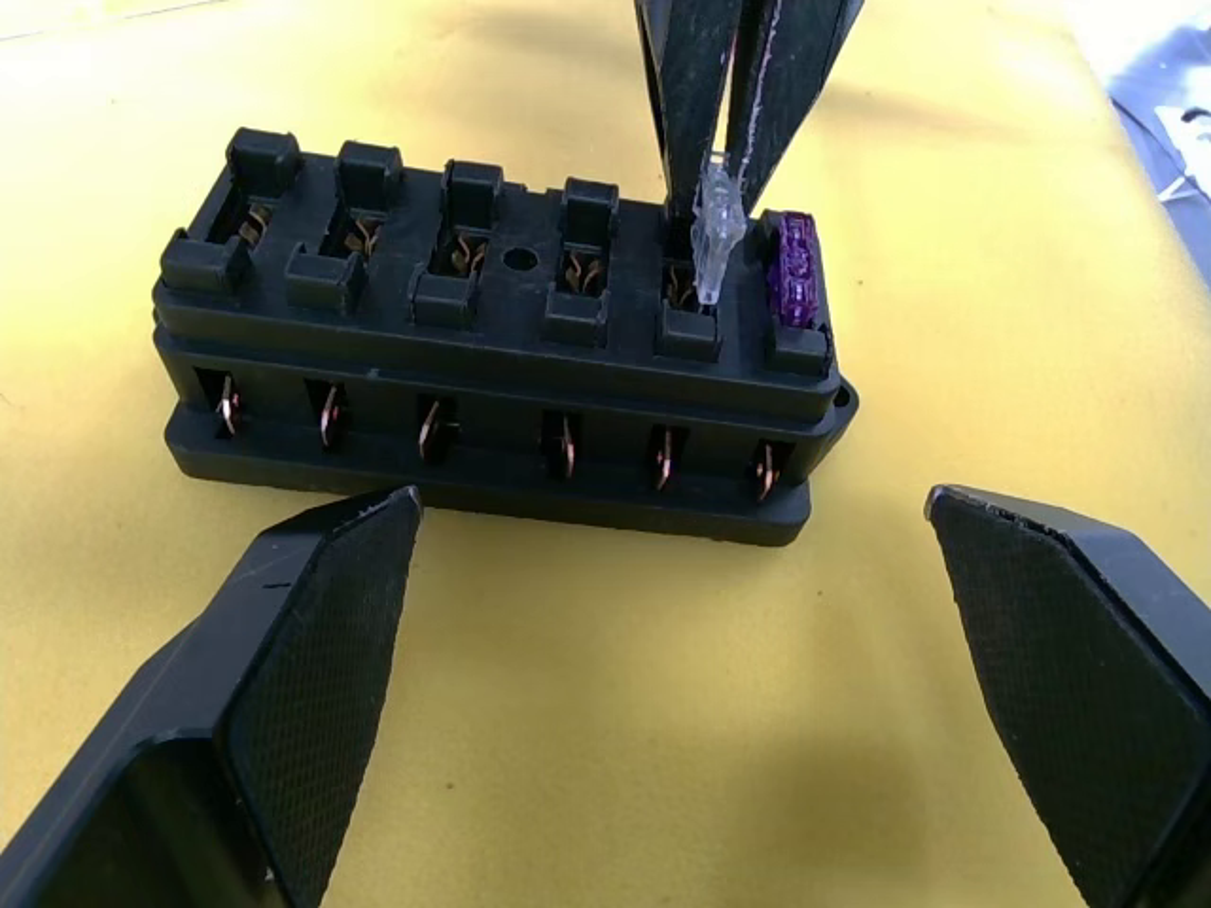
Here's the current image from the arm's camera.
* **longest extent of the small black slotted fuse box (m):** 0.088
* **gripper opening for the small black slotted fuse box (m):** 0.049
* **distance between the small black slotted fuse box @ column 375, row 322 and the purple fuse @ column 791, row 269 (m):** 0.055
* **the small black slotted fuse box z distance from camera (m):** 0.093
